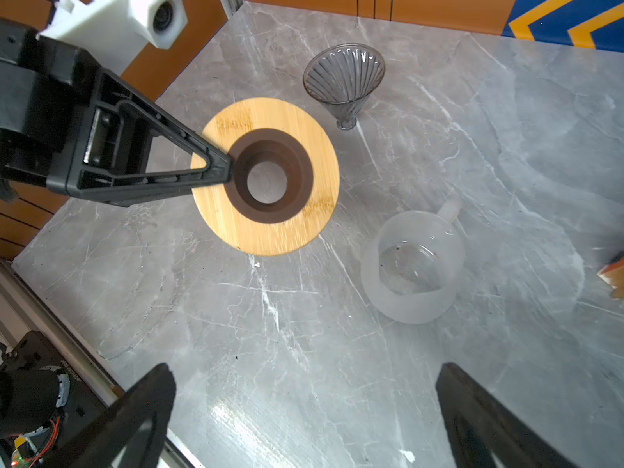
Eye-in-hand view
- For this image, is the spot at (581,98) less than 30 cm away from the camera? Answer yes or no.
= no
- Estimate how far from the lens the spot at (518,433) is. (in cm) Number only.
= 6.6
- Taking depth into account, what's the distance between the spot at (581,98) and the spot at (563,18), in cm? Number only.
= 14.2
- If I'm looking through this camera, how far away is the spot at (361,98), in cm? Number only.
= 33.0
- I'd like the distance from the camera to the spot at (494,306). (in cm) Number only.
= 28.7
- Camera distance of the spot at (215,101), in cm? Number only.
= 50.3
